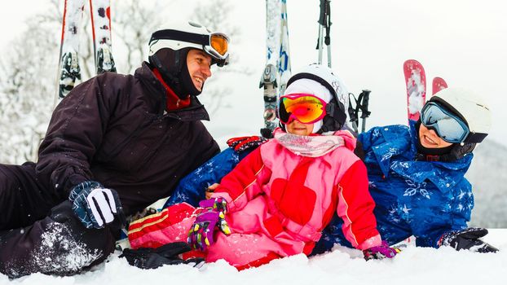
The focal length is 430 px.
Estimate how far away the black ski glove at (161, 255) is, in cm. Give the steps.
Edge pixels: (128, 263), (203, 259)
Actual span ≈ 35.8 cm
Span in the image = √((203 - 128)² + (263 - 259)²) = 75 px
Depth = focal length · actual span / span in the image = 430 · 35.8 / 75 = 205.3 cm
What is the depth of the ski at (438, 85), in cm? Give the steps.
Edge pixels: (435, 77), (435, 93)
Actual span ≈ 14.4 cm
Span in the image = 93 - 77 = 16 px
Depth = focal length · actual span / span in the image = 430 · 14.4 / 16 = 387.0 cm
